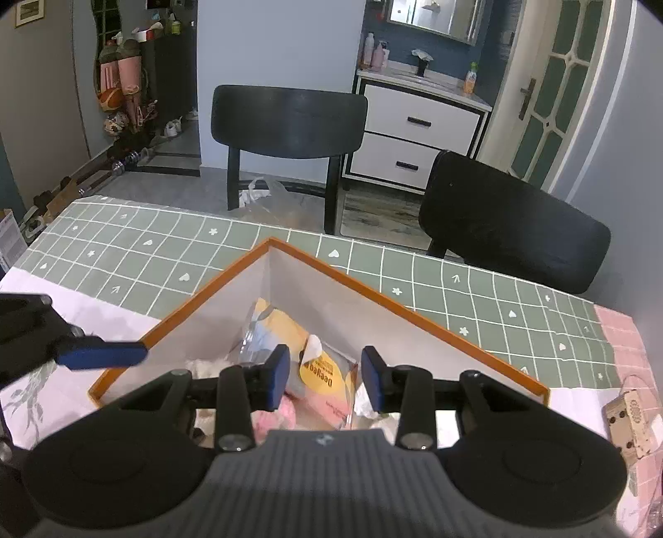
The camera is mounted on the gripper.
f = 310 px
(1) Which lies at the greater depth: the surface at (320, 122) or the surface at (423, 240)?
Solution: the surface at (423, 240)
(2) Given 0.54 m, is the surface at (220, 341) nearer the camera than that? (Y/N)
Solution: Y
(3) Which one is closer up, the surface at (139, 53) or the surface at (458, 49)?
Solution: the surface at (458, 49)
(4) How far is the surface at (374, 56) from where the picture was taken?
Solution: around 1.62 m
